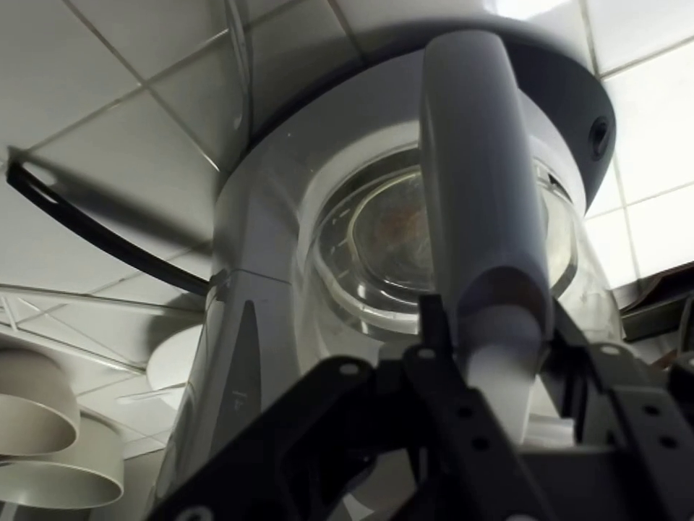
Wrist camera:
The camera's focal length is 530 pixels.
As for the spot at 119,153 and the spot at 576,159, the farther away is the spot at 119,153.
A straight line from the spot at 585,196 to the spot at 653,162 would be 79 millimetres long.
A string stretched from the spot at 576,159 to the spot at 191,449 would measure 228 millimetres.
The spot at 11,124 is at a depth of 321 millimetres.
